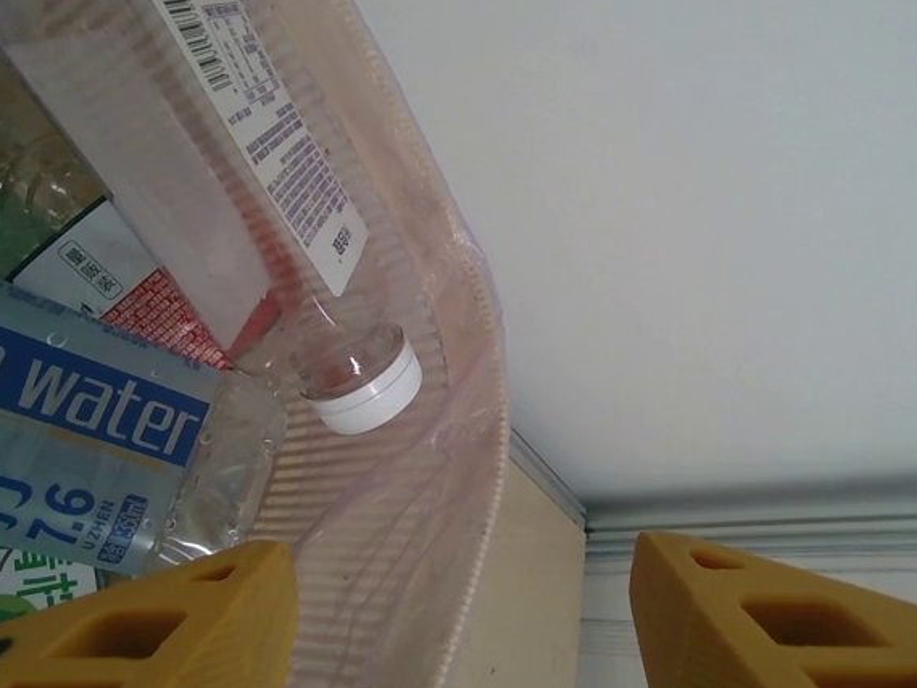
Q1. Going sideways, which direction moves the gripper toward the blue label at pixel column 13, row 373: right or left?
A1. Left

Q2. If the gripper moves to the left, does it get farther from the bottle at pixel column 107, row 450? (yes/no)
A2. No

